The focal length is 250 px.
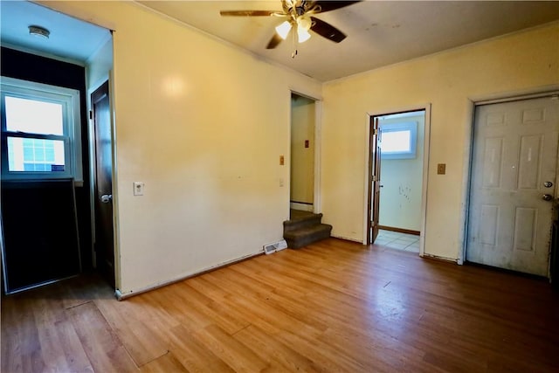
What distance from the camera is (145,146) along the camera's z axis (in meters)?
2.46

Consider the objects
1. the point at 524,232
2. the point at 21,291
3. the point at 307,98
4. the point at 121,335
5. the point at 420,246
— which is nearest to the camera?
the point at 121,335

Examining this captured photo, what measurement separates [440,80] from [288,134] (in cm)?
218

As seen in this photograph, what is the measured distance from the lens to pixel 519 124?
2.96m

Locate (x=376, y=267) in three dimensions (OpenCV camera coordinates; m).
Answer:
(1.22, 1.03, 3.19)

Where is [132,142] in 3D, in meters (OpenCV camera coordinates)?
(-1.39, -0.41, 2.38)

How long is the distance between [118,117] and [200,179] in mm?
990

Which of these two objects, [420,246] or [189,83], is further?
[420,246]

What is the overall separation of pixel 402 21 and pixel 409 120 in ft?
9.03

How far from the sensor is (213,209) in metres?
3.05

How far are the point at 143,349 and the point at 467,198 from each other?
3852 millimetres

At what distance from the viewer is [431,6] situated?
2.35 m

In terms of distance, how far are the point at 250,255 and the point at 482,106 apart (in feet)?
11.8

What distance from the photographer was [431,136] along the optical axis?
3.48 m

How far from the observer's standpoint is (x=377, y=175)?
4.27 metres

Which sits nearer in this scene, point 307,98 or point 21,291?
point 21,291

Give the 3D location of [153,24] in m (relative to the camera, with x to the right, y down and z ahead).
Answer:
(-1.23, -1.57, 2.46)

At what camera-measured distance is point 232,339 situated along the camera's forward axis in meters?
1.85

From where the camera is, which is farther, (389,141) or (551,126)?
(389,141)

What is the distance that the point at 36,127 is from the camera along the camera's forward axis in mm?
2697

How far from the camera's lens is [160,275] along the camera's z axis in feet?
8.62

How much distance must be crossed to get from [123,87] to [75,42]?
80 centimetres

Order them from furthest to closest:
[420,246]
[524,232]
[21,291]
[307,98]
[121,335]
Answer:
[307,98]
[420,246]
[524,232]
[21,291]
[121,335]
